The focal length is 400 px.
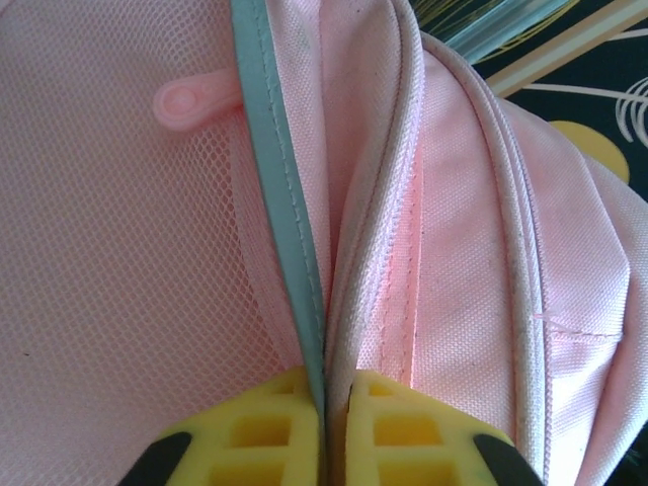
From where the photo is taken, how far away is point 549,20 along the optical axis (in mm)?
588

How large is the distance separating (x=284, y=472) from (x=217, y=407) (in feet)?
0.072

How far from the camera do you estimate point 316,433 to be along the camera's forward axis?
0.065 m

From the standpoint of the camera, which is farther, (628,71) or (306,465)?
(628,71)

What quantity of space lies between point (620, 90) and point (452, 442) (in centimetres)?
67.6

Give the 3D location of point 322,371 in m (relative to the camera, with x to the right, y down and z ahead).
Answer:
(0.000, 0.026, 0.083)

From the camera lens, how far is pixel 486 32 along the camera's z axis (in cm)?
62.0

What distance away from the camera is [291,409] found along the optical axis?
0.235ft

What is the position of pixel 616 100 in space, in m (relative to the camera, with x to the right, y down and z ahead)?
(0.413, -0.203, 0.557)

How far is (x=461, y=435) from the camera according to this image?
0.063 meters

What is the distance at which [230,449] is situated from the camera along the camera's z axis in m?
0.061

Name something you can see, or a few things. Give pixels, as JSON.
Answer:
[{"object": "mesh pocket", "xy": [122, 254]}]

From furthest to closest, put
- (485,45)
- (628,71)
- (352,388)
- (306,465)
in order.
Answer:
(485,45), (628,71), (352,388), (306,465)

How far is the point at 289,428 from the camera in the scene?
68 mm

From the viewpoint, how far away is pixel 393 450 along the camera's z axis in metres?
0.060

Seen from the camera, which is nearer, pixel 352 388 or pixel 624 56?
pixel 352 388

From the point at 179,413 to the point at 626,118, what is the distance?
68.0cm
